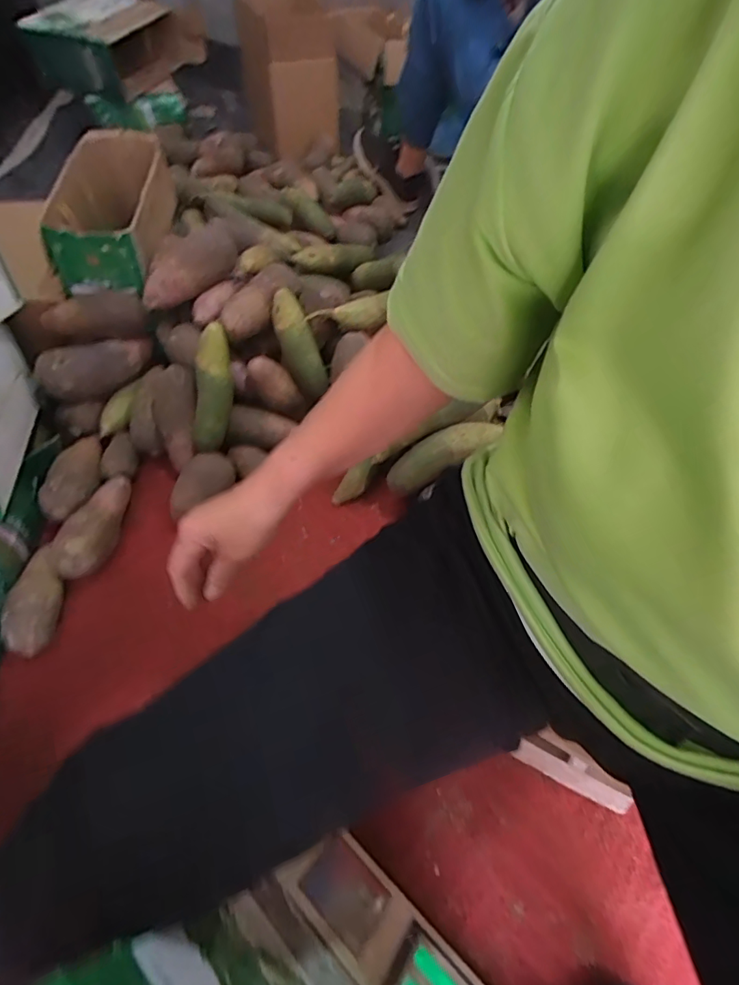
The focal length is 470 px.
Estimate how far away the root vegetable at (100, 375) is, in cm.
78.8
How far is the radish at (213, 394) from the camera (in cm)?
73.1
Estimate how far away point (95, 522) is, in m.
0.660
